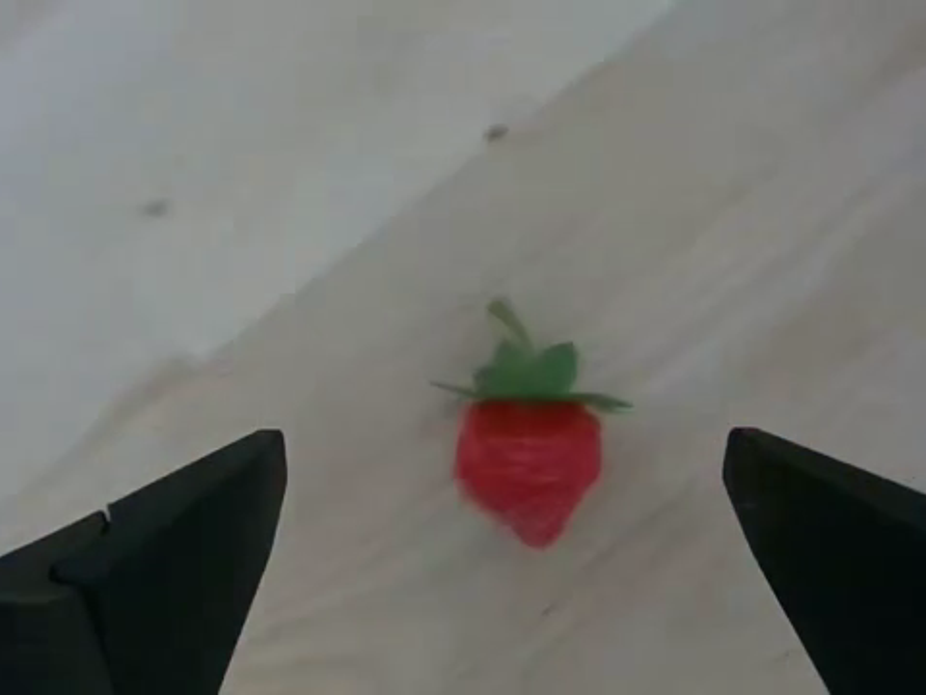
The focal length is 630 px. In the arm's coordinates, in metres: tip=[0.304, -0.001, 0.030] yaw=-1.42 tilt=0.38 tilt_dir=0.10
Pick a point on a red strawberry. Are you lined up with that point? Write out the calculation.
Red strawberry: at (531, 473)
Going straight down, the gripper lands at: (505, 453)
Error right in the image: about 0.004 m
Error up in the image: about -0.005 m
Image right, in the arm's axes = (cos(yaw), sin(yaw)) = (cos(-1.42), sin(-1.42)) = (0.150, -0.989)
Image up, in the arm's axes = (-sin(yaw), cos(yaw)) = (0.989, 0.150)
Move = error right * image right + error up * image up = 0.004 * (0.150, -0.989) + (-0.005) * (0.989, 0.150) = (-0.004, -0.005) m
Target = tip + move = (0.304, -0.001) + (-0.004, -0.005) = (0.300, -0.006) m
Length of the move = sqrt((-0.004)^2 + (-0.005)^2) = 0.006 m
Lined up (within 0.02 m)? 0.006 < 0.02, so yes
